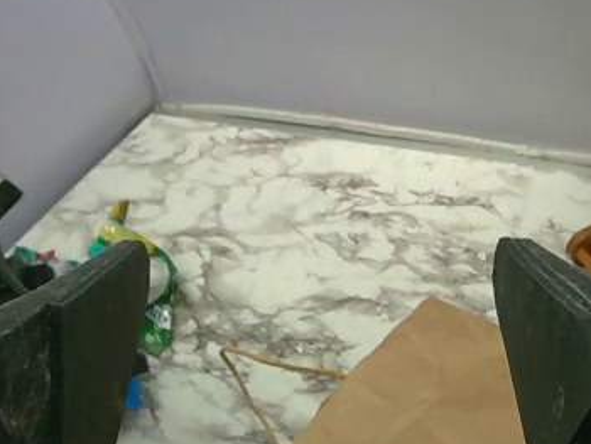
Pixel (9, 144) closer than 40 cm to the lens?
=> Nope
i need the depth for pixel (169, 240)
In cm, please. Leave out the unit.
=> 82.0
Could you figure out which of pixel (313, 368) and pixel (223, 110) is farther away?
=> pixel (223, 110)
